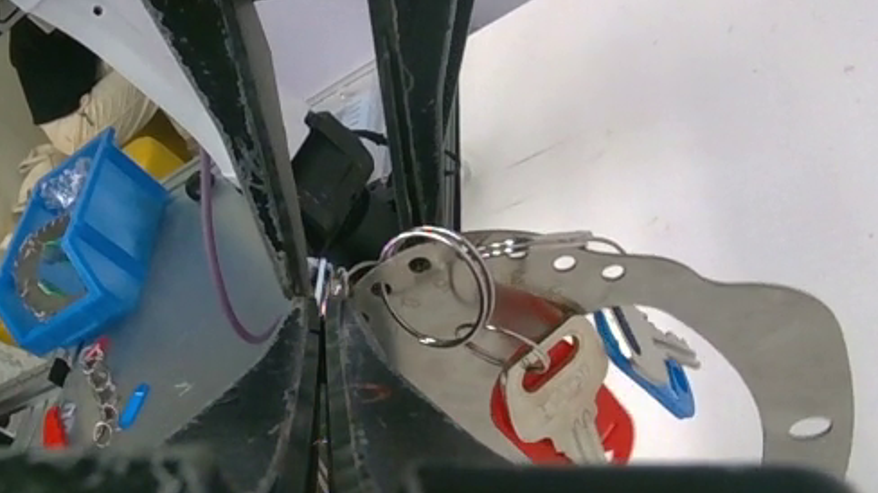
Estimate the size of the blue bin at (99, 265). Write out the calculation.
Real span ≈ 25.7 cm
Edges: (40, 353), (122, 153)
Apparent span = √((122 - 40)² + (353 - 153)²) = 216 px
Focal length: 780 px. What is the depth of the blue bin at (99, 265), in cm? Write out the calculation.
Distance from the camera = focal length · real span / apparent span = 780 · 25.7 / 216 = 92.8 cm
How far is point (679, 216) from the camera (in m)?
0.465
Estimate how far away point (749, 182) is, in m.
0.447
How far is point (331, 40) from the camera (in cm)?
83.1
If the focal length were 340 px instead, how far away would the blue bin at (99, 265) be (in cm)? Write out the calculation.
Distance from the camera = focal length · real span / apparent span = 340 · 25.7 / 216 = 40.5 cm
